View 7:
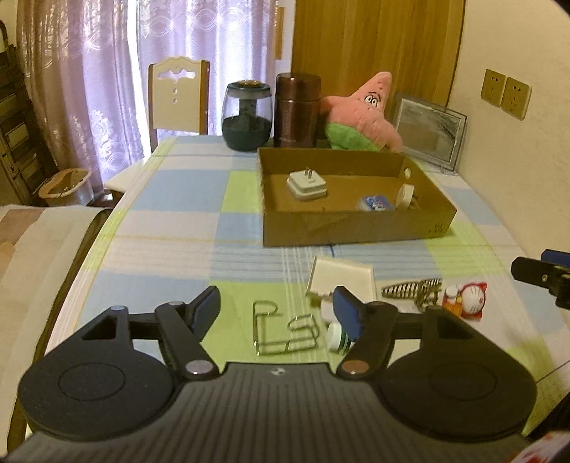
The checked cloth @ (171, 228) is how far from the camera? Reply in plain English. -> It's 406 millimeters away.
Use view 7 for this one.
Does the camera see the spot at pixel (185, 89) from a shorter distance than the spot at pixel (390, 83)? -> Nope.
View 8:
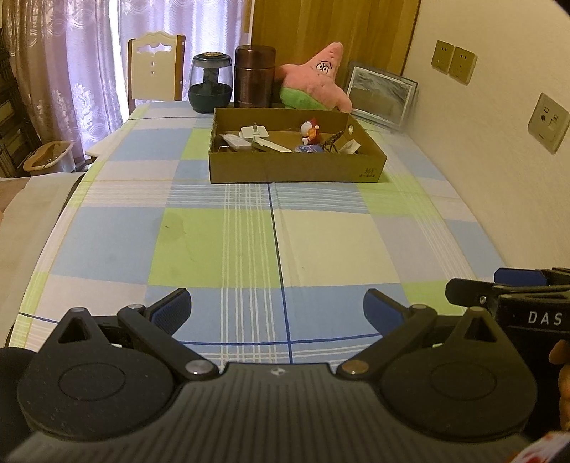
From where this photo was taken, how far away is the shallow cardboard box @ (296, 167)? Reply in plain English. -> The camera is 463 millimeters from the shallow cardboard box @ (296, 167).
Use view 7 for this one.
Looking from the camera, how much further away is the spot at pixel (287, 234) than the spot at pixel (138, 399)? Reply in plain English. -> 332 millimeters, approximately.
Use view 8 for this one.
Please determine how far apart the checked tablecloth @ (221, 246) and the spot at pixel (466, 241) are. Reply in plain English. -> They're about 453 millimeters apart.
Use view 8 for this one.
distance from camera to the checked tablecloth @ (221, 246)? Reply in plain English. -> It's about 368 millimeters away.
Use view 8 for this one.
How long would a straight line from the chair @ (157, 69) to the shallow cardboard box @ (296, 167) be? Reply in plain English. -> Around 1158 millimeters.
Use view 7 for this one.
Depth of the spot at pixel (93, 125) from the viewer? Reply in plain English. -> Somewhere near 1350 millimeters.
